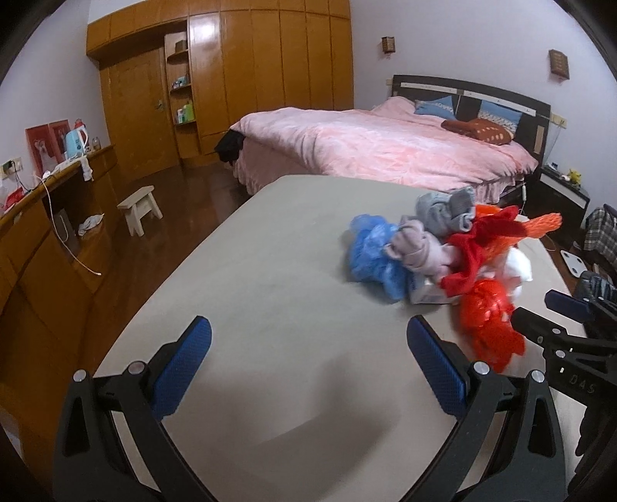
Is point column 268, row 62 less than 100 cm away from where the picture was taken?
no

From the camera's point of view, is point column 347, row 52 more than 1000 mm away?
yes

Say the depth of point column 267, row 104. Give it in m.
2.602 m

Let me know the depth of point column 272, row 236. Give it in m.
0.323 m

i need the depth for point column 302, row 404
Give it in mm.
146 mm

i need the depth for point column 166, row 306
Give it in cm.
22.5 cm

